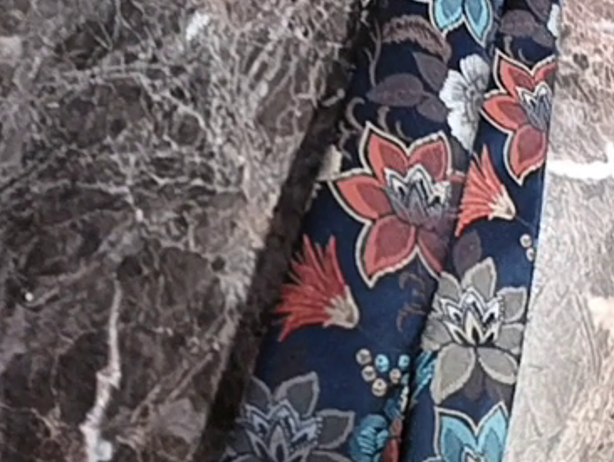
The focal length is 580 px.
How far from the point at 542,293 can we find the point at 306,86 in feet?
0.261

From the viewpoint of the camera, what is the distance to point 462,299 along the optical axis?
0.413ft

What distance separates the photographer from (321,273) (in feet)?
0.392

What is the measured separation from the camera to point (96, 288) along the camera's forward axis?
4.95 inches

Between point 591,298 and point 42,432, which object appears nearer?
point 42,432

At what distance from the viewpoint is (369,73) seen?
0.130 meters

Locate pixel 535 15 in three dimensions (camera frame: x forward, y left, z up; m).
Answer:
(0.144, -0.064, 0.059)

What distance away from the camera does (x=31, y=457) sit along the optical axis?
11.6 cm

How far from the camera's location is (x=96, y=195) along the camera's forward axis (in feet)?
0.425

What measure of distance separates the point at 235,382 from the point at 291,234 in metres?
0.036

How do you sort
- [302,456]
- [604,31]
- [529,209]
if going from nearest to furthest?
[302,456], [529,209], [604,31]

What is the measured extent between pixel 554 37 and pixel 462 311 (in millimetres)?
80

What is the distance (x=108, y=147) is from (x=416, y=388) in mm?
90

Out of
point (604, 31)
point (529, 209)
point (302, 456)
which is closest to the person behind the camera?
point (302, 456)

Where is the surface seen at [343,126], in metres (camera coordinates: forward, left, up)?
(0.128, -0.008, 0.023)

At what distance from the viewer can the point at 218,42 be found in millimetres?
140

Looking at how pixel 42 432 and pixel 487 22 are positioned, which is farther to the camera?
pixel 487 22

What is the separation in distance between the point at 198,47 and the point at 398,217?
0.066 metres

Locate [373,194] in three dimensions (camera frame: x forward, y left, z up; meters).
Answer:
(0.123, -0.014, 0.008)

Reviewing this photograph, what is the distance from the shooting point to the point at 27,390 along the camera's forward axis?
0.119 m

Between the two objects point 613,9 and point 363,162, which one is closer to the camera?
point 363,162

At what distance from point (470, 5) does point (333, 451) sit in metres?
0.111

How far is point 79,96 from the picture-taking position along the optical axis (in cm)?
13.4
